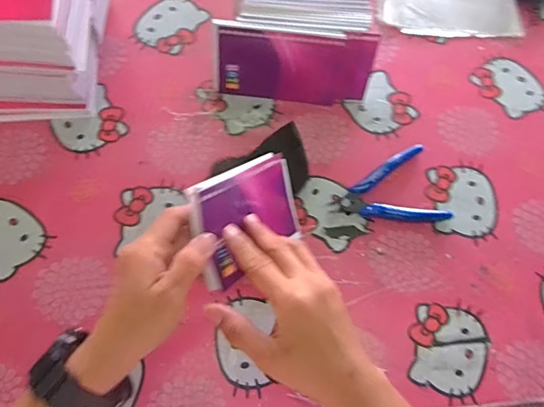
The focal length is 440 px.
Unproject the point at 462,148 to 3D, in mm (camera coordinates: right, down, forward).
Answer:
(209, -60, 481)

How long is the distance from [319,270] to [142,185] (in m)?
0.216

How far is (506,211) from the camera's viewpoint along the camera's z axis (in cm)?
45.8

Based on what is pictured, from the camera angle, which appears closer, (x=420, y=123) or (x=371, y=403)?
(x=371, y=403)

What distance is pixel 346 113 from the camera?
0.491m

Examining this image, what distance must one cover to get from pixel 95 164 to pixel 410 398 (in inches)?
14.95

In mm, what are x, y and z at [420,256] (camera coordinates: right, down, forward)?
(149, 53, 438)

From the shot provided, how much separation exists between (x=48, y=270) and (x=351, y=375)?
0.966 ft

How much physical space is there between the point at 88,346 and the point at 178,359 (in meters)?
0.113

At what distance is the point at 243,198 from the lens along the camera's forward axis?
1.199 ft

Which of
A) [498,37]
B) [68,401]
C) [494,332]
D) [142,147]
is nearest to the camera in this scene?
[68,401]

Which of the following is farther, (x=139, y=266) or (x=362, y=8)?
(x=362, y=8)

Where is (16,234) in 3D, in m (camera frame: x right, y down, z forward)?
(-0.246, 0.030, 0.421)

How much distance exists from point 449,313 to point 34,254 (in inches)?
15.83

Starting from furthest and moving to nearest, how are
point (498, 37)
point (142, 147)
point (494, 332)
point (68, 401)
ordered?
point (498, 37), point (142, 147), point (494, 332), point (68, 401)

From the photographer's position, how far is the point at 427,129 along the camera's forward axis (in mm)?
487

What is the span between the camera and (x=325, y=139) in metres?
0.478

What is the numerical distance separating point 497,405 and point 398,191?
0.218 meters

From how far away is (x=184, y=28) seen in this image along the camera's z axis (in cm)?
51.6

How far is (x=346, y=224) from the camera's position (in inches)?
17.51

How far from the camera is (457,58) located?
52.5 cm

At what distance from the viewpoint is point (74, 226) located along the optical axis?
16.89 inches

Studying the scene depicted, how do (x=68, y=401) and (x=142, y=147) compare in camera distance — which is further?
(x=142, y=147)
